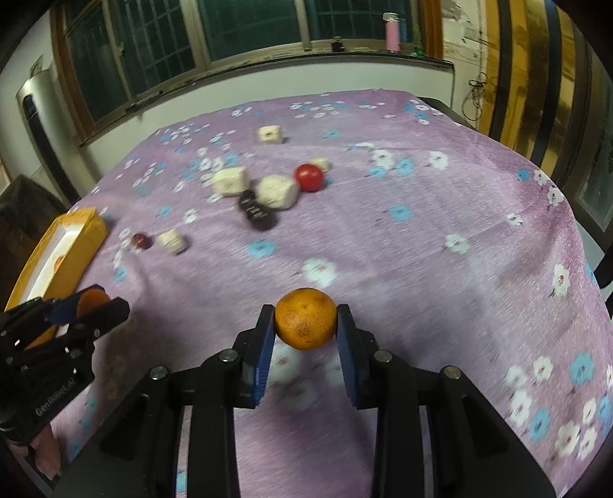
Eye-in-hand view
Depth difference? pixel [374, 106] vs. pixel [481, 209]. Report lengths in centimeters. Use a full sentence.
The front-to-back separation from pixel [481, 209] back to pixel [374, 106] is 19.8 cm.
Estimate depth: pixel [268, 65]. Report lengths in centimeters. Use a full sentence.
Pixel [268, 65] appears at a camera distance of 88.3 cm.
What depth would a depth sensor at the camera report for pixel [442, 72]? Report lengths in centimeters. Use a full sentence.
Relative to the camera, pixel [442, 72] sits at a depth of 75.5 cm.
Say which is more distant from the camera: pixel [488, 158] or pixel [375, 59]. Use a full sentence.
Checking pixel [488, 158] against pixel [375, 59], the farther from the camera turns out to be pixel [375, 59].
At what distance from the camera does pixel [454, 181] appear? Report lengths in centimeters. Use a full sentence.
The z-distance from the camera to pixel [454, 181] is 19.2 cm.
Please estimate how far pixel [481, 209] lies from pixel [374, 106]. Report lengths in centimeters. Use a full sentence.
In the real scene, pixel [481, 209] and pixel [374, 106] are separated by 30.7 cm, point to point.
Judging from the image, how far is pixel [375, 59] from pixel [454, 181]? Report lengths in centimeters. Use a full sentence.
Between pixel [375, 59] and pixel [454, 181], the distance is 105.6 cm.
